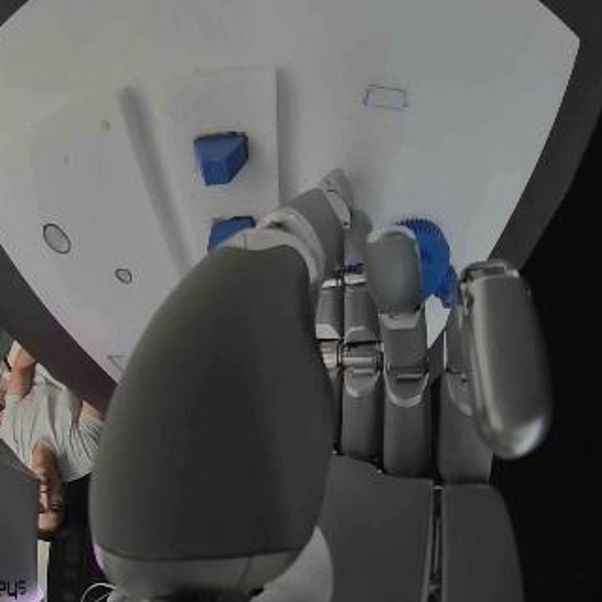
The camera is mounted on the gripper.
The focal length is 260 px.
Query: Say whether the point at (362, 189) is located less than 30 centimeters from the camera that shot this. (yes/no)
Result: Yes.
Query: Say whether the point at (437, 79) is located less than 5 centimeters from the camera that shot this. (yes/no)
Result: No.
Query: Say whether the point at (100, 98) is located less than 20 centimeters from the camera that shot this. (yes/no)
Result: Yes.
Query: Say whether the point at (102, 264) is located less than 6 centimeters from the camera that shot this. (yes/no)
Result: No.
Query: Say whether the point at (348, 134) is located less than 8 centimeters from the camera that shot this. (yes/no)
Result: No.
